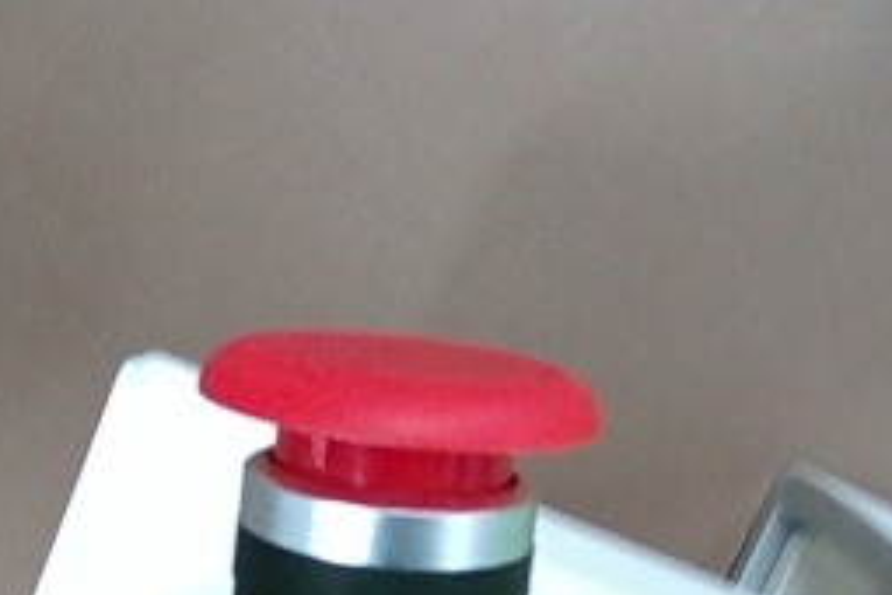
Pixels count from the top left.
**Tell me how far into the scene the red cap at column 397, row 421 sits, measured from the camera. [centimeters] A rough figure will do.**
~12cm.

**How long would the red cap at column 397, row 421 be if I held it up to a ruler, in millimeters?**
~35mm.

